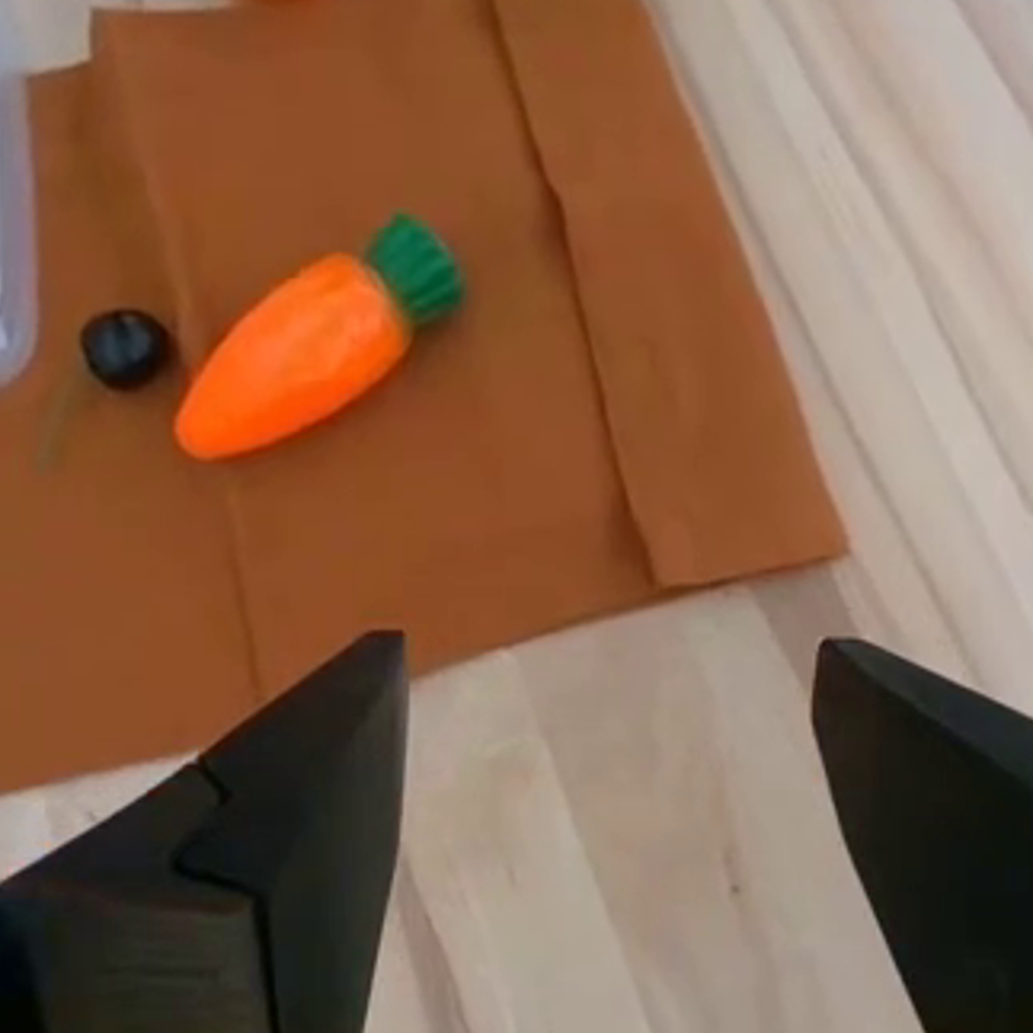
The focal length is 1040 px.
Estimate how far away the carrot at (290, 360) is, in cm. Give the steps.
Actual size ≈ 9.3 cm
Edge pixels: (178, 435), (449, 254)
Apparent size = sqrt((449 - 178)^2 + (435 - 254)^2) = 326 px
Depth = focal length * actual size / apparent size = 1040 * 9.3 / 326 = 29.7 cm
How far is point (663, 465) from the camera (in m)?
0.303
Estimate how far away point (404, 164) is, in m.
0.335
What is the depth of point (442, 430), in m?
0.312
